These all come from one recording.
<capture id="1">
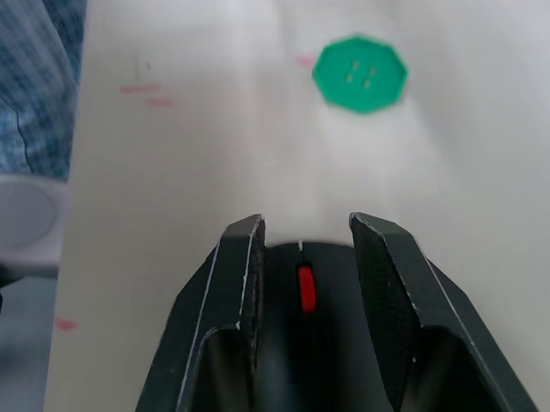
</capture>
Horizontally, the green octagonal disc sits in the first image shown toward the right.
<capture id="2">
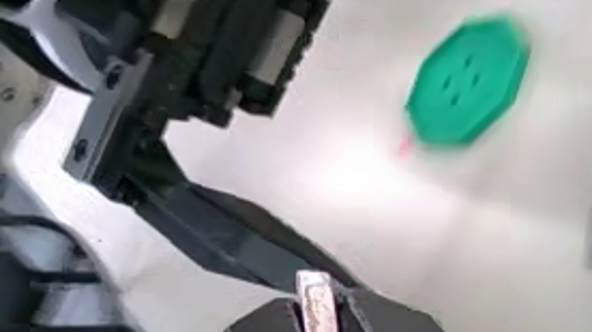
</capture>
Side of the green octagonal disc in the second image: right.
